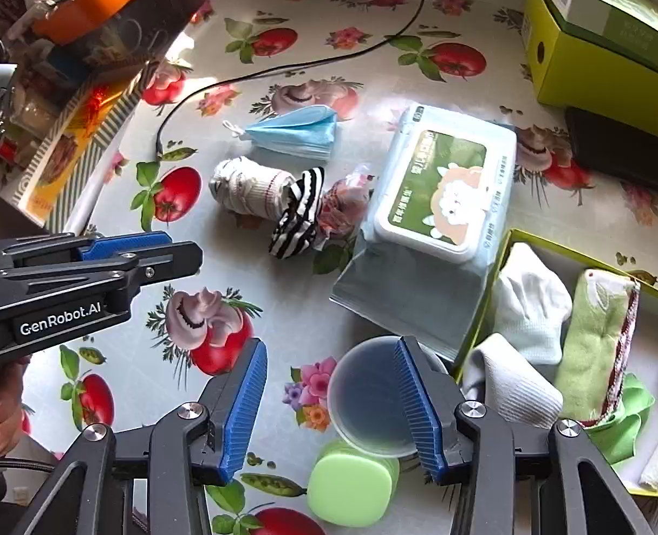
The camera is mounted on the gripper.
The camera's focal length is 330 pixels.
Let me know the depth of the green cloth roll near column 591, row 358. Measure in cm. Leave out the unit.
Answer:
16.9
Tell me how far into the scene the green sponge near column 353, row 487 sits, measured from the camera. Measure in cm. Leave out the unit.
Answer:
16.0
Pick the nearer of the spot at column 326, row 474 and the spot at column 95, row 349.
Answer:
spot at column 326, row 474
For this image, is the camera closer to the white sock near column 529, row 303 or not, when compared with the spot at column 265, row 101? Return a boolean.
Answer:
true
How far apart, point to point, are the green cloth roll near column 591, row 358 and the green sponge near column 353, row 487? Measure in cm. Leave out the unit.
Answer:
17.6
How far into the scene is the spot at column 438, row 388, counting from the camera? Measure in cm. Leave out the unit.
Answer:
8.9
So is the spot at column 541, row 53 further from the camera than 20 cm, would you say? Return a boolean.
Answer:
true
